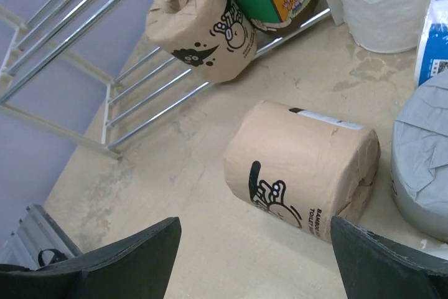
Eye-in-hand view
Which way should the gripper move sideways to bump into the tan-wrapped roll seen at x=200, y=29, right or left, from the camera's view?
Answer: Left.
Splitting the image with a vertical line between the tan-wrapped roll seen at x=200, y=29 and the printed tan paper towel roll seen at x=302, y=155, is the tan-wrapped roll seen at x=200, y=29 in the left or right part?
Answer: Left.
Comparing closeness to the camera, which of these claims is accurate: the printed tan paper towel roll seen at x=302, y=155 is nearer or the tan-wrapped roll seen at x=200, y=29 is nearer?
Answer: The printed tan paper towel roll is nearer.
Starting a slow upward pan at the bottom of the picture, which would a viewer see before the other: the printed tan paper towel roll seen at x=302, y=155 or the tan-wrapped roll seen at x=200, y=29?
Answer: The printed tan paper towel roll.
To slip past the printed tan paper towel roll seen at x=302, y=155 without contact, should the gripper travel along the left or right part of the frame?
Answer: Left.
